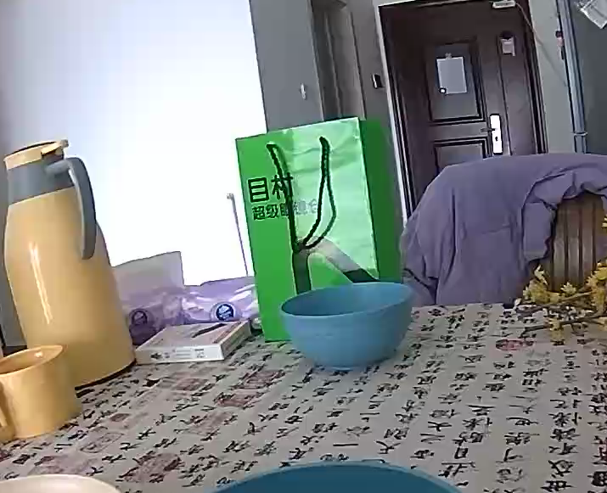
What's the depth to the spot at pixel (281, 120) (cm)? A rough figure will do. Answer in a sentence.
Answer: The z-distance from the camera to the spot at pixel (281, 120) is 328 cm.
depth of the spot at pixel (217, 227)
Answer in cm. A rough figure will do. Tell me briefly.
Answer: The depth of the spot at pixel (217, 227) is 330 cm.
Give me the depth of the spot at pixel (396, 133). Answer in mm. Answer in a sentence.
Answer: The spot at pixel (396, 133) appears at a camera distance of 5121 mm.
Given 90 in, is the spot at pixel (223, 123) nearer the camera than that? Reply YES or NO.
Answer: NO
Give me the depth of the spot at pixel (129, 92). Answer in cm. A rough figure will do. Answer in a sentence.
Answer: The estimated depth of the spot at pixel (129, 92) from the camera is 335 cm.
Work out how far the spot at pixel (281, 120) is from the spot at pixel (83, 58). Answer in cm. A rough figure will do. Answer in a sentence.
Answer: As the crow flies, the spot at pixel (281, 120) to the spot at pixel (83, 58) is 124 cm.
